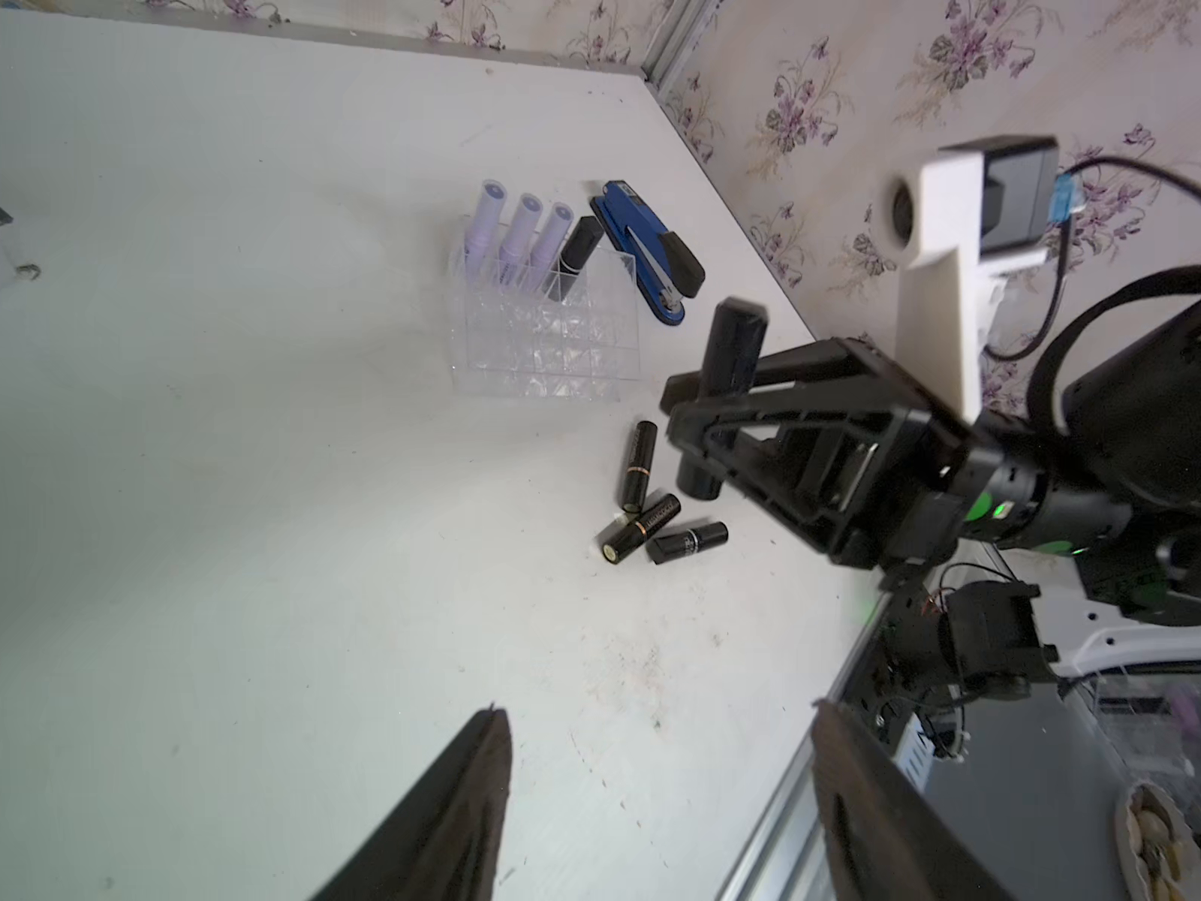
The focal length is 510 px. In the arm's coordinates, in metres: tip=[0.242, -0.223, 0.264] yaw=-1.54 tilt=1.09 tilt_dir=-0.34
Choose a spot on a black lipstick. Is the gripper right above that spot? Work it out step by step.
Black lipstick: pixel (734, 342)
Spot straight below the gripper: (399, 739)
Error right in the picture ≈ 0.042 m
Error up in the picture ≈ 0.117 m
Picture right, in the arm's axes = (cos(yaw), sin(yaw)) = (cos(-1.54), sin(-1.54)) = (0.031, -1.000)
Picture up, in the arm's axes = (-sin(yaw), cos(yaw)) = (1.000, 0.031)
Move = error right × picture right + error up × picture up = 0.042 × (0.031, -1.000) + 0.117 × (1.000, 0.031) = (0.118, -0.038) m
New position = tip + move = (0.242, -0.223) + (0.118, -0.038) = (0.360, -0.261) m
Length of the move = √(0.118² + (-0.038)²) = 0.124 m
Lined up (within 0.02 m)? 0.124 ≥ 0.02, so no
